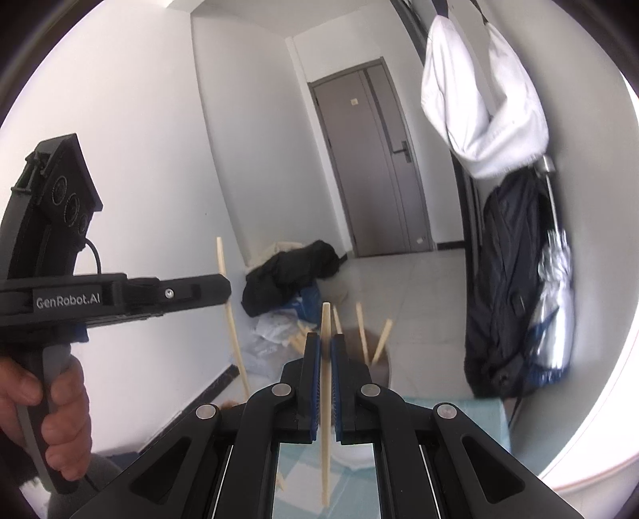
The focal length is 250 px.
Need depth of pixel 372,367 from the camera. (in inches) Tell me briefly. Pixel 372,367 is at a depth of 11.0 in.
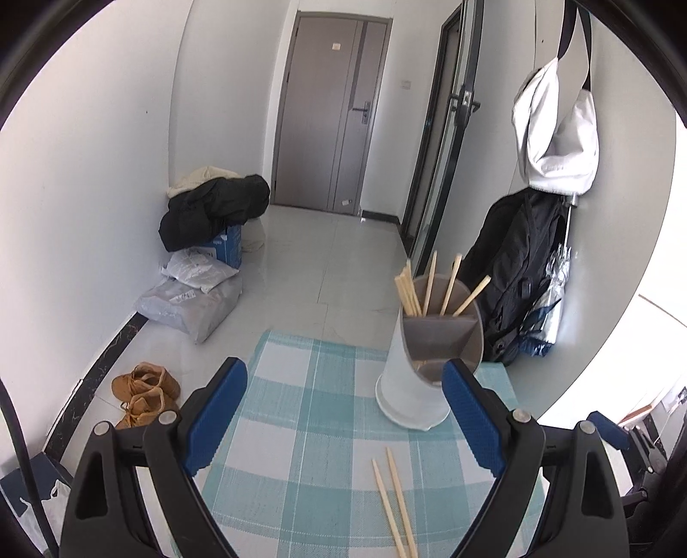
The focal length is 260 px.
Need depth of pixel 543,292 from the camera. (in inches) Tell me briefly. Pixel 543,292 is at a depth of 15.8 in.
